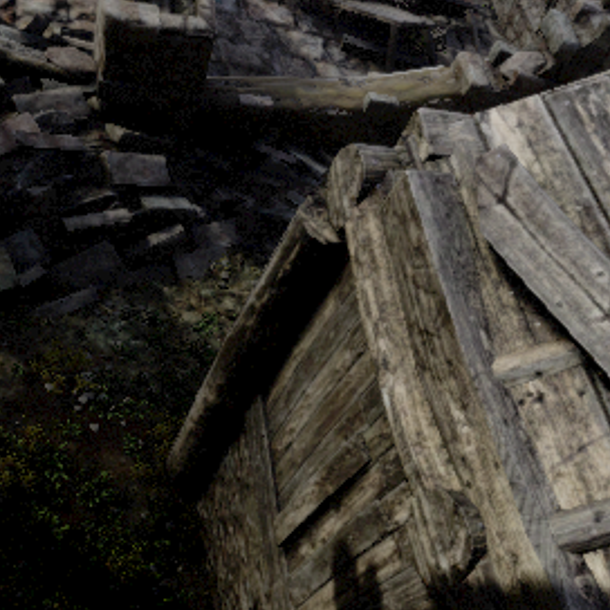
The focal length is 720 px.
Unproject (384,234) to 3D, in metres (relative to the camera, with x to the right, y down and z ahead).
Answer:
(0.53, -0.42, 4.53)

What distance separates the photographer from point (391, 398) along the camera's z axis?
4.03 meters

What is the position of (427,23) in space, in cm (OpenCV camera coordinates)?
(279, -600, 1616)

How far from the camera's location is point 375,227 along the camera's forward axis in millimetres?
4595

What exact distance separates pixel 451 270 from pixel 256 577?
3.76m

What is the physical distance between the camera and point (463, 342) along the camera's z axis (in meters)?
3.64

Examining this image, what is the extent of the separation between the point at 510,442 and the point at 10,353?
7315 mm

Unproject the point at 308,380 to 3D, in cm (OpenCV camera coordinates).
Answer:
(6, 60, 558)

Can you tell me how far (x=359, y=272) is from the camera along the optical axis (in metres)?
4.56

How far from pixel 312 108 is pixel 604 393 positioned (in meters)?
9.84

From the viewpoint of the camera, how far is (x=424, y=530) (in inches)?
142

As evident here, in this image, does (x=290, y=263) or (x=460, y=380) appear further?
(x=290, y=263)

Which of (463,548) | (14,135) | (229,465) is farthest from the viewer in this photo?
(14,135)

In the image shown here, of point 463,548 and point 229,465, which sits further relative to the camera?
point 229,465

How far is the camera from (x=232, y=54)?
48.0 feet

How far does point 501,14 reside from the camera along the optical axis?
19209 millimetres

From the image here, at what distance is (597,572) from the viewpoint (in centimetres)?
290

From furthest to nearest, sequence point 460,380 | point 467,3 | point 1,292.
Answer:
point 467,3 > point 1,292 > point 460,380

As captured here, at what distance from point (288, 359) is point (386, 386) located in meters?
2.02

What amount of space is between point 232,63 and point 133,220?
17.3ft

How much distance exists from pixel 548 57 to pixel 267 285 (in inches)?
354

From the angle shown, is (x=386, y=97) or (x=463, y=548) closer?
(x=463, y=548)

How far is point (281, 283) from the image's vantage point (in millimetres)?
5527
